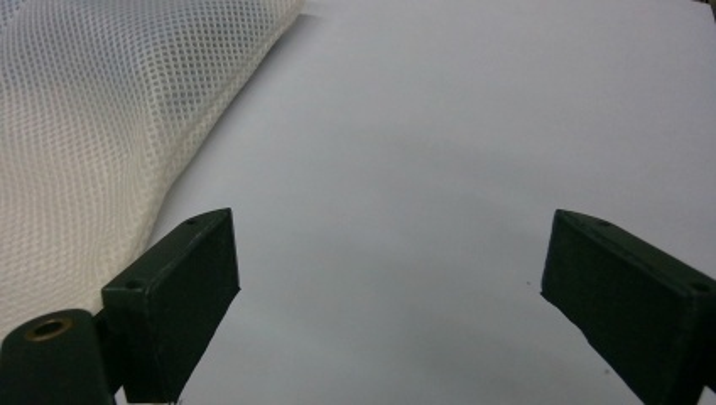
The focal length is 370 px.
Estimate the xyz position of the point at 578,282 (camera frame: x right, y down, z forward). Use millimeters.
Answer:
(52, 19, 85)

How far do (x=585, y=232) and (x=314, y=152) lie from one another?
141 mm

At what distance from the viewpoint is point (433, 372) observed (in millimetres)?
145

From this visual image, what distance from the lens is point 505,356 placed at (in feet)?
0.483

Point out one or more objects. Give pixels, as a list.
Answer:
- mesh bag (102, 134)

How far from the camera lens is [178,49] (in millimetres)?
199

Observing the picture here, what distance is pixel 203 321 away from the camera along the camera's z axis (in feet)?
0.258

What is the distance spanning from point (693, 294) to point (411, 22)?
0.817 ft

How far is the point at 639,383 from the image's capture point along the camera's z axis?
0.071 m

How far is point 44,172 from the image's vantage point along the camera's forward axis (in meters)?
0.183

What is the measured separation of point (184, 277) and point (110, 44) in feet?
0.633

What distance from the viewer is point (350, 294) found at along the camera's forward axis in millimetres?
160

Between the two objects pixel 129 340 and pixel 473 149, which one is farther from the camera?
pixel 473 149

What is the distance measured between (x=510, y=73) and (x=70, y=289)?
0.262m

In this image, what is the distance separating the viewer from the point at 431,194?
183 mm

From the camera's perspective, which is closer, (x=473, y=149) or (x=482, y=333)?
(x=482, y=333)

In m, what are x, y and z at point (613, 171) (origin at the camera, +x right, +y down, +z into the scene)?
(0.135, -0.016, 0.192)

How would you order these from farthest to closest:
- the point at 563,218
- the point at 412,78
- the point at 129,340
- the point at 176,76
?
the point at 412,78, the point at 176,76, the point at 563,218, the point at 129,340
